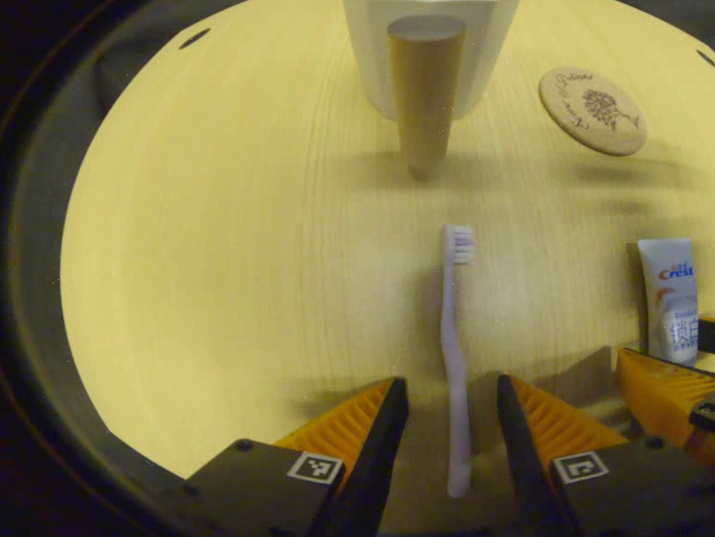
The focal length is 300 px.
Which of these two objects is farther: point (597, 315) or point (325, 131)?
point (325, 131)

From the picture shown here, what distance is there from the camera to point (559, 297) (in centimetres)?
13.6

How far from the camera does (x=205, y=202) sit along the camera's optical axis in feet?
0.65

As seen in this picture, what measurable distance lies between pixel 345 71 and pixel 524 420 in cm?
26.6

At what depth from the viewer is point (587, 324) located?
0.423 ft

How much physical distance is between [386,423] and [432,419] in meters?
0.06

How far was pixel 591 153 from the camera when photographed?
135mm

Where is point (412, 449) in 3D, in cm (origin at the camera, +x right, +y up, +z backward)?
(2.4, -12.3, -14.5)

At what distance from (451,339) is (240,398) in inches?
5.78

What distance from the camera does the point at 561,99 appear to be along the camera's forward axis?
138mm

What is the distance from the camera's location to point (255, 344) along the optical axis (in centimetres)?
17.4

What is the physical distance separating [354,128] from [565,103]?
0.15 metres

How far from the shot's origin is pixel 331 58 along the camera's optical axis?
0.19 metres

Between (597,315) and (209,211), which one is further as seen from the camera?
(209,211)

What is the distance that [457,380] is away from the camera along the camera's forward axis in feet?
0.45

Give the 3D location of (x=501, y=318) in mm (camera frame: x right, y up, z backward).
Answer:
(75, -32, -142)

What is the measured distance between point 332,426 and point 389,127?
186 mm

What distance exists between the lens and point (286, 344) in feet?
0.56

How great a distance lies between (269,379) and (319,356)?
41 mm

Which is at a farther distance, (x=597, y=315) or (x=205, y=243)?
(x=205, y=243)

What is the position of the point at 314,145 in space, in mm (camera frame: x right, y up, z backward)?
(-33, 89, -179)
